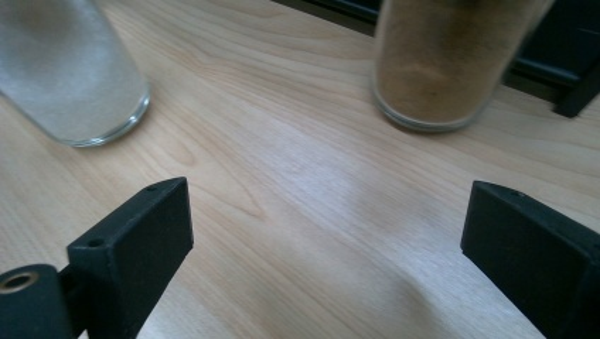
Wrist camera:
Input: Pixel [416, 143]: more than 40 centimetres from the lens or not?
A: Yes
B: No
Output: B
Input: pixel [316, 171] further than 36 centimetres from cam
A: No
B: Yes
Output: A
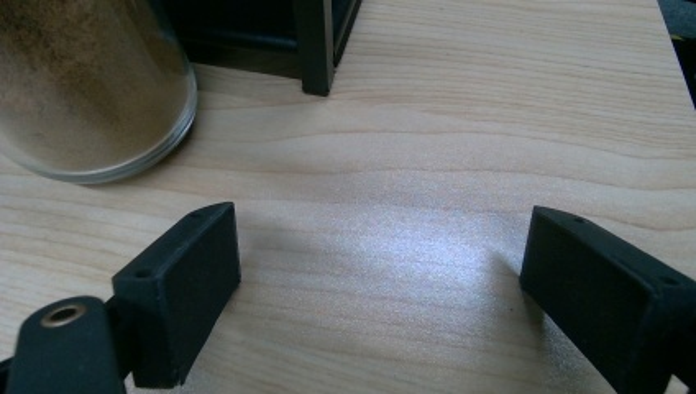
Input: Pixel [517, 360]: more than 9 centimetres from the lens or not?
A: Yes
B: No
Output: B
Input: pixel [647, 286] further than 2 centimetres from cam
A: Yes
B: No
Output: A
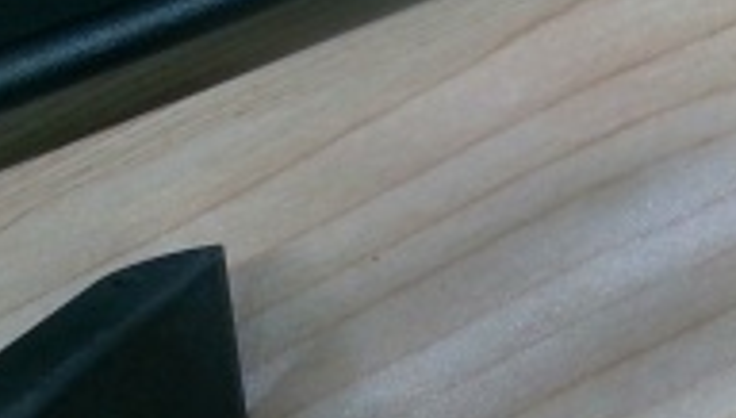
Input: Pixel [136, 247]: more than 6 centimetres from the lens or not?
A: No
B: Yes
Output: B
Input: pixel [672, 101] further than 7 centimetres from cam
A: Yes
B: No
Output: A
